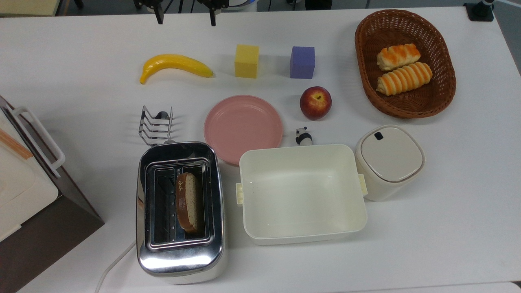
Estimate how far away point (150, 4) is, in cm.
59.3
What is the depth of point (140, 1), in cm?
58.8
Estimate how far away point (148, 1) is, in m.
0.59
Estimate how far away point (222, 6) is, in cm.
59.2
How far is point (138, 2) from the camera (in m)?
0.59
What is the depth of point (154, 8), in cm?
60.4
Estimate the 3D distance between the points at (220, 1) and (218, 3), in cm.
1.4
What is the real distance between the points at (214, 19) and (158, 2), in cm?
9.4
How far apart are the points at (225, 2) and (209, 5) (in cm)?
2.9
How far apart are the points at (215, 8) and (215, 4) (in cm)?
0.6
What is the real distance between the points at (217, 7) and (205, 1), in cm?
2.8
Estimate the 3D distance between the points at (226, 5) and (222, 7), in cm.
0.6
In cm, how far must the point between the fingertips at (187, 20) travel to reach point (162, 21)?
4.3
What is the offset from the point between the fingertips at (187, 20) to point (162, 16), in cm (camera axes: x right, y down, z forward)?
-4.2, -0.4, -0.8
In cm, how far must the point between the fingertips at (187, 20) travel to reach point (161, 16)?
4.4
